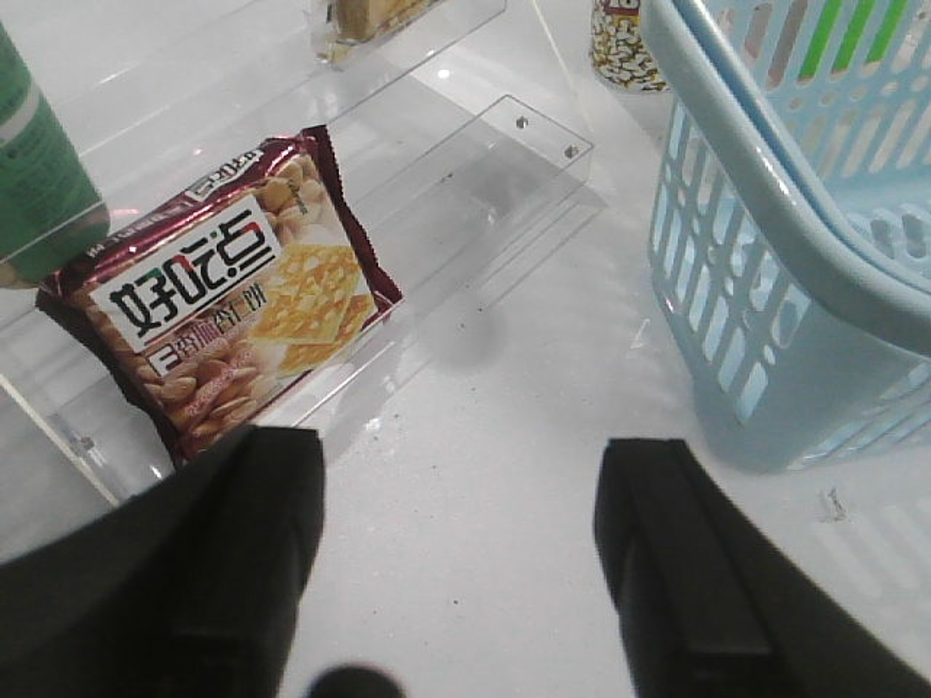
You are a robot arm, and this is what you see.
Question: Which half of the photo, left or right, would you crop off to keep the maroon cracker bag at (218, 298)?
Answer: Right

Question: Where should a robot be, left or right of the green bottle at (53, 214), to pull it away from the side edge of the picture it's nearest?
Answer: Right

